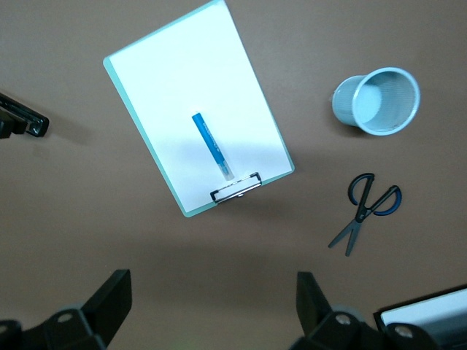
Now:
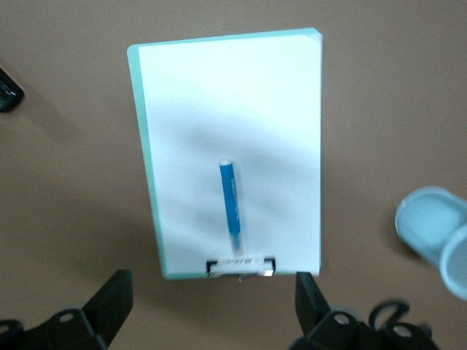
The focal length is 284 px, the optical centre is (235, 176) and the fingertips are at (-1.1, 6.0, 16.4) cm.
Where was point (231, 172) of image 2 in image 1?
[201, 118]
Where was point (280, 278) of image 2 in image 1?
[268, 187]
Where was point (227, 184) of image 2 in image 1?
[201, 128]
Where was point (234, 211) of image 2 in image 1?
[214, 145]
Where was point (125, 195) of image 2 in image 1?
[137, 163]
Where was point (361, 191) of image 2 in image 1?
[299, 98]
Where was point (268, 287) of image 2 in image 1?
[262, 197]
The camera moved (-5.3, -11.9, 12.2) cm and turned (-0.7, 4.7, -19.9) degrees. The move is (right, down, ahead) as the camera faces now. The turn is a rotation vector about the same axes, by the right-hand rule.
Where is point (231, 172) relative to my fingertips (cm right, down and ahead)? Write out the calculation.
Same point in image 1: (201, 118)
Lens distortion: small
Corrected for the turn = (201, 118) rotated by (0.7, -4.7, 19.9) degrees = (200, 102)
Parallax in y = 102 − 172 = -70 px
Pixels from centre = 102 − 176 = -74 px
Depth = (focal length × move down − pixels from centre × move ahead) ÷ parallax = (284 × (-11.9) − (-74) × 12.2) ÷ (-70) = (-3379.6 − (-902.8)) ÷ (-70) = -2476.8 ÷ (-70) = 35.4 cm
Right of the camera = (x − centre x) × depth ÷ focal length = (231 − 235) × 35.4 ÷ 284 = -0.5 cm
Down from the camera = (y − centre y) × depth ÷ focal length = (172 − 176) × 35.4 ÷ 284 = -0.5 cm
Offset = (right, down, depth) − fingertips = (-0.5, -0.5, 35.4) − (-1.1, 6.0, 16.4) = (0.6, -6.5, 19.0) cm
Would the fingertips close on that exact spot? no
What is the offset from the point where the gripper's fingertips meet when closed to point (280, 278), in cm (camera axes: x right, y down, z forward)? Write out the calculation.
Same point in image 1: (268, 187)
Lens distortion: small
Corrected for the turn = (268, 187) rotated by (0.7, -4.7, 19.9) degrees = (240, 190)
Parallax in y = 190 − 278 = -88 px
Pixels from centre = 190 − 176 = 14 px
Depth = (focal length × move down − pixels from centre × move ahead) ÷ parallax = (284 × (-11.9) − 14 × 12.2) ÷ (-88) = (-3379.6 − 170.8) ÷ (-88) = -3550.4 ÷ (-88) = 40.3 cm
Right of the camera ≈ 6.5 cm
Down from the camera ≈ 14.7 cm
Offset = (right, down, depth) − fingertips = (6.5, 14.7, 40.3) − (-1.1, 6.0, 16.4) = (7.6, 8.7, 23.9) cm
Would the fingertips close on that exact spot? no
